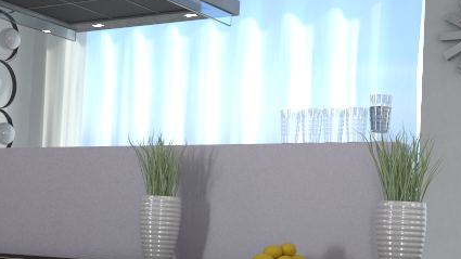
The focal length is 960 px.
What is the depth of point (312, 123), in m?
3.275
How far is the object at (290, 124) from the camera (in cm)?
335.8
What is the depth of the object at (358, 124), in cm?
321.5
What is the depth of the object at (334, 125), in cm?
326.3
